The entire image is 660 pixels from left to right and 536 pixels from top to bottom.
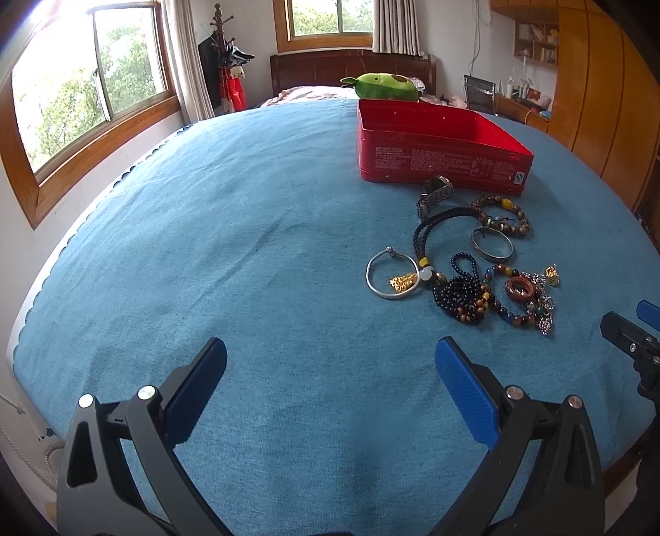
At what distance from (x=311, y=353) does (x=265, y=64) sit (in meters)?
3.029

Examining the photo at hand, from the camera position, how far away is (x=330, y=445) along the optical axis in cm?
13.3

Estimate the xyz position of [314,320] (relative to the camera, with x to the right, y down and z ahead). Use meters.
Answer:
(-0.014, 0.038, 0.194)

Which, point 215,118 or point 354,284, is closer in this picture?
point 354,284

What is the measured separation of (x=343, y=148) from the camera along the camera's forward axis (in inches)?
15.00

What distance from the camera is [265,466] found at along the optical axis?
12.3 centimetres

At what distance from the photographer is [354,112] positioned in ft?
1.812

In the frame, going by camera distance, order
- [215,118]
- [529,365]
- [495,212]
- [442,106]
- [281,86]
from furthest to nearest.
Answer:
[281,86]
[215,118]
[442,106]
[495,212]
[529,365]

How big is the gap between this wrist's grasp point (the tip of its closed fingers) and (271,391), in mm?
70

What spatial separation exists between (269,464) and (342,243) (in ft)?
0.661

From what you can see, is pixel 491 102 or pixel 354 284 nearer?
pixel 354 284

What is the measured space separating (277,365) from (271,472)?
79 mm

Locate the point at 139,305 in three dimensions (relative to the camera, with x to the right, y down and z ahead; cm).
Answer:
(-20.1, 3.6, 20.7)

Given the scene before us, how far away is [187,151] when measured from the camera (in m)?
0.460

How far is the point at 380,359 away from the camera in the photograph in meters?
0.171

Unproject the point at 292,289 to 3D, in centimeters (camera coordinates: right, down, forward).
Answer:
(-3.4, 1.6, 21.5)

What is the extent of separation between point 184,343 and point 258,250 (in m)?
0.115

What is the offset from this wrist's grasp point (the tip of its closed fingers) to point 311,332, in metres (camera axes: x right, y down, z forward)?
(-0.016, 0.012, 0.058)

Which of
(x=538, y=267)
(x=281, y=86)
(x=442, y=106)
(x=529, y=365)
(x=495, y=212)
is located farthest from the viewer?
(x=281, y=86)

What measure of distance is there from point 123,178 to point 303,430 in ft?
2.151

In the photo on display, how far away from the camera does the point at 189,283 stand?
22.3 centimetres

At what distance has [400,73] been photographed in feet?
6.763

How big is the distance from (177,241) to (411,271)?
261mm

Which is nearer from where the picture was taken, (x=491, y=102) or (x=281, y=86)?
(x=491, y=102)

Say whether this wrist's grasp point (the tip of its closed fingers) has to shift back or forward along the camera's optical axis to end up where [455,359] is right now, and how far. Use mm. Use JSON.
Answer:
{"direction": "back", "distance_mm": 44}

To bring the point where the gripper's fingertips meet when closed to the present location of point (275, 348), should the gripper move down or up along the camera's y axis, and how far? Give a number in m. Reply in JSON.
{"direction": "down", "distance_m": 0.023}

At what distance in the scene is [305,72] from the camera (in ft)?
6.930
